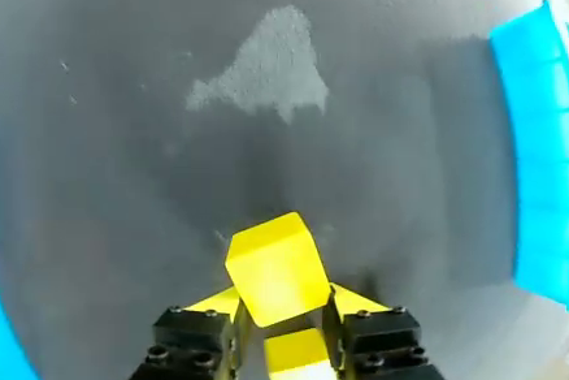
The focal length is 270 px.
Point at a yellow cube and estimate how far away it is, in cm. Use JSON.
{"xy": [272, 263], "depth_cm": 9.1}
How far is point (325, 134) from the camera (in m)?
0.133
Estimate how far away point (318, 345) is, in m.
0.118
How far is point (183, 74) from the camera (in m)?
0.118
